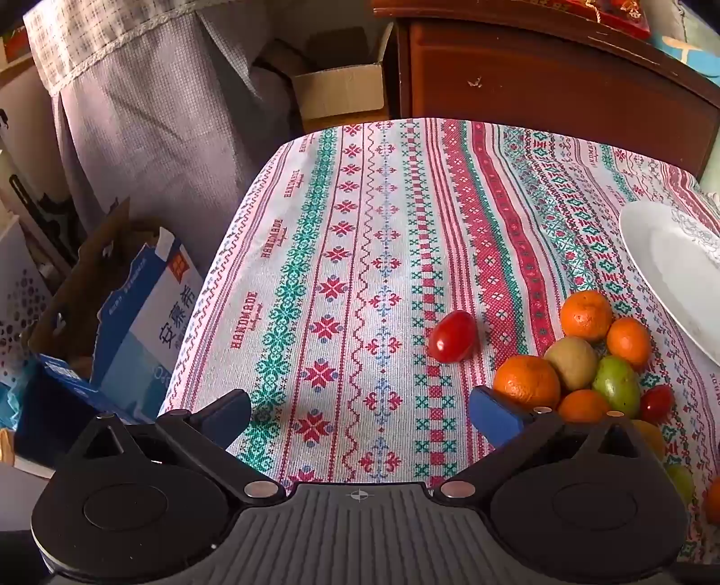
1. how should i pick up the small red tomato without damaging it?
grip it gently around the sides with just enough force to lift it, since it could squash.
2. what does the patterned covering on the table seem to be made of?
it looks like woven fabric.
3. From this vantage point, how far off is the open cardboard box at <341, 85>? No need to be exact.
15 inches
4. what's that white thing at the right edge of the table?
a white plate
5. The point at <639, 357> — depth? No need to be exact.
5 inches
